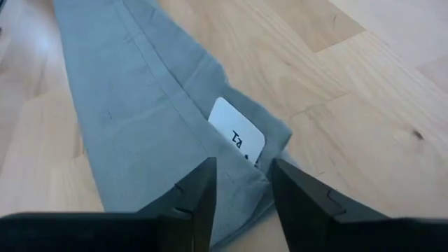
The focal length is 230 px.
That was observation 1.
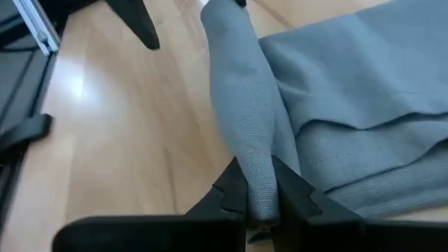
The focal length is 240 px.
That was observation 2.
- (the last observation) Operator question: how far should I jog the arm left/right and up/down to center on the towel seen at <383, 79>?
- right 6.0 centimetres, up 3.6 centimetres
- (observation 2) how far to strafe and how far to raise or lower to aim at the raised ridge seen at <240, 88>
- left 0.9 centimetres, up 3.4 centimetres
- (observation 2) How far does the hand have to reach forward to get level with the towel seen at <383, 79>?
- 1.9 centimetres
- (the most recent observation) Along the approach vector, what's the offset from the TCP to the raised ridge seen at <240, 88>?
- 0.7 centimetres
